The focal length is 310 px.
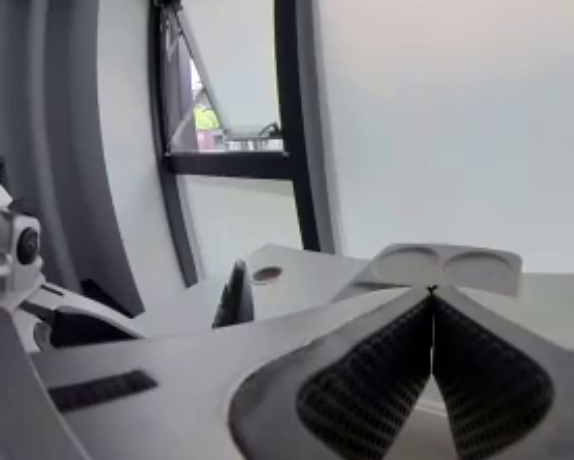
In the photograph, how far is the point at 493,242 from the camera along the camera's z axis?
2.498 ft

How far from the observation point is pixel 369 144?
91.4 centimetres

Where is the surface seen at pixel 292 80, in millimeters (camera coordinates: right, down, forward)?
(-8, -441, 912)

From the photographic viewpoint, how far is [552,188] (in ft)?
1.954

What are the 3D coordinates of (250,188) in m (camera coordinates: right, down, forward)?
(-0.146, -0.160, 1.327)

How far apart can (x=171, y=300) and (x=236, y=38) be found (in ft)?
3.657

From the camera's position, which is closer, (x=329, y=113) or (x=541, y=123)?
(x=541, y=123)

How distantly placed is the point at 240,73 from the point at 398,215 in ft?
3.079

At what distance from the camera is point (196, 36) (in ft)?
4.757

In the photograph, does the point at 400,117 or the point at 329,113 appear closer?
the point at 400,117

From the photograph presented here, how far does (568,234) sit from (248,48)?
1.364 meters

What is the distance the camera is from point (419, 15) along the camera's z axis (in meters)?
0.663

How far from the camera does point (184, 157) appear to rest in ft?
4.943

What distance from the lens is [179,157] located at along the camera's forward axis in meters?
1.532

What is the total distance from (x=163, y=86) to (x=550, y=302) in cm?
169.4

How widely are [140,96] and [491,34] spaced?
151.2 centimetres

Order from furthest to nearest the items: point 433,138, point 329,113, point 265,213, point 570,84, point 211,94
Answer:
1. point 211,94
2. point 265,213
3. point 329,113
4. point 433,138
5. point 570,84

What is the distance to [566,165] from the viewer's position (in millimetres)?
550

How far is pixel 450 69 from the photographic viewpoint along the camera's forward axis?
66.3 centimetres

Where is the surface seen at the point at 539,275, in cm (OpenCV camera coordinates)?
(38.8, 10.2, 40.9)

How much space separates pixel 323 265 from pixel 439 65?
22.99 inches

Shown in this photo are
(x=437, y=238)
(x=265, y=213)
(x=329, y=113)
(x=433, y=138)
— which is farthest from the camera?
(x=265, y=213)
